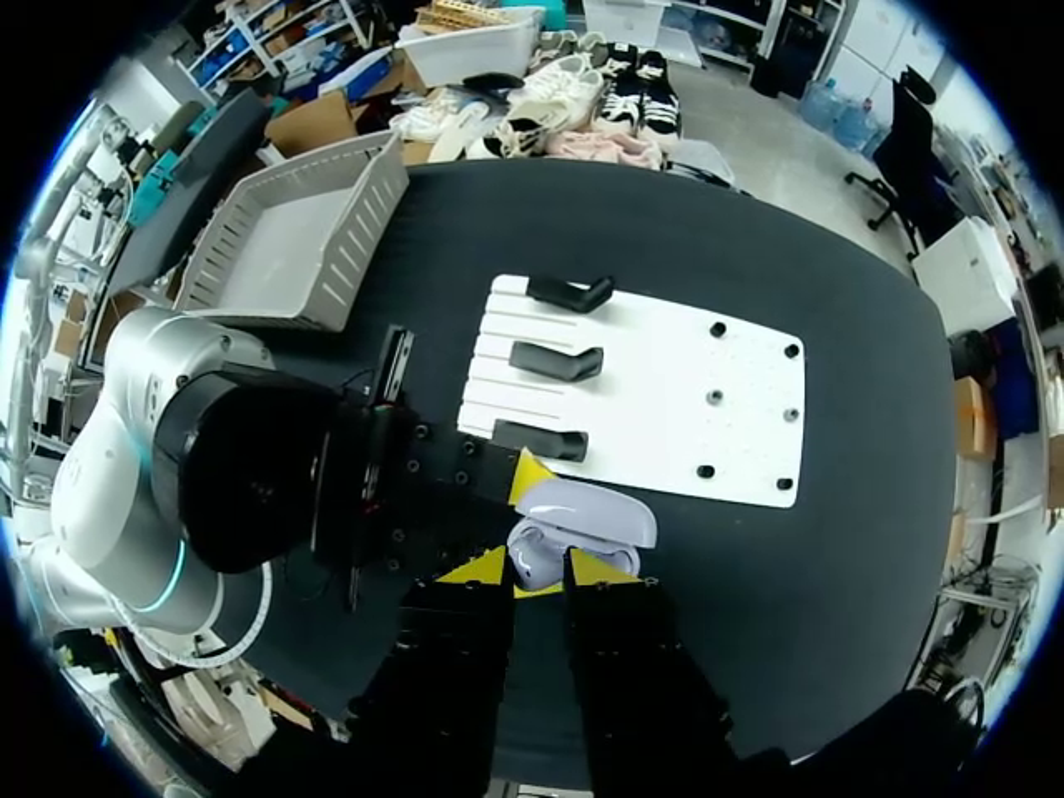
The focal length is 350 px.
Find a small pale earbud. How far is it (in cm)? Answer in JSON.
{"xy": [536, 557], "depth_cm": 10.9}
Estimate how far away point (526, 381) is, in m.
0.278
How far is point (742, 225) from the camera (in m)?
0.295
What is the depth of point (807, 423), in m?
0.258
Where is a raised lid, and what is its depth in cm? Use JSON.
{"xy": [591, 514], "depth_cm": 10.8}
